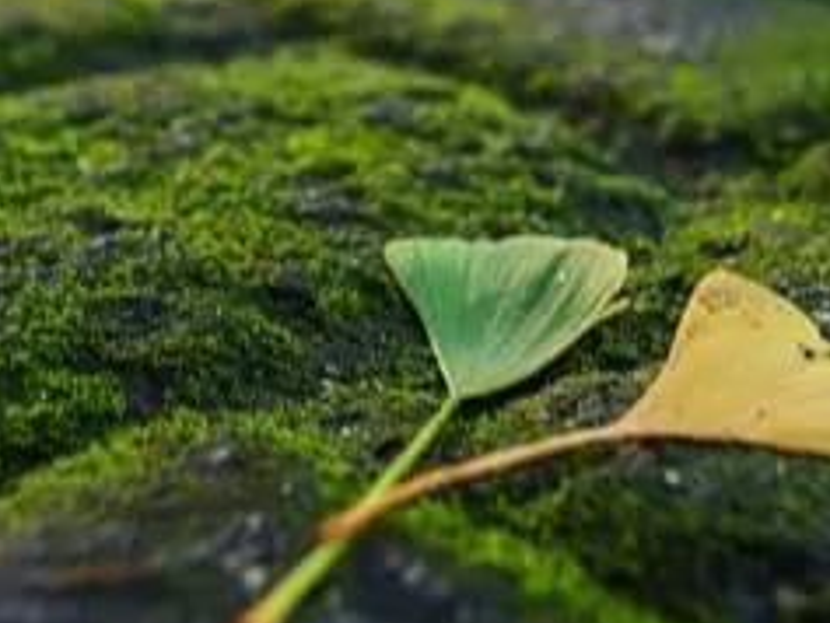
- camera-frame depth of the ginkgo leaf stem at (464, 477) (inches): 13.7
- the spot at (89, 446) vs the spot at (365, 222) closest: spot at (89, 446)
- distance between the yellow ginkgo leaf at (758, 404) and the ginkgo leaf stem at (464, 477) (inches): 1.5
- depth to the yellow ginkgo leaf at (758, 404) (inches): 14.2
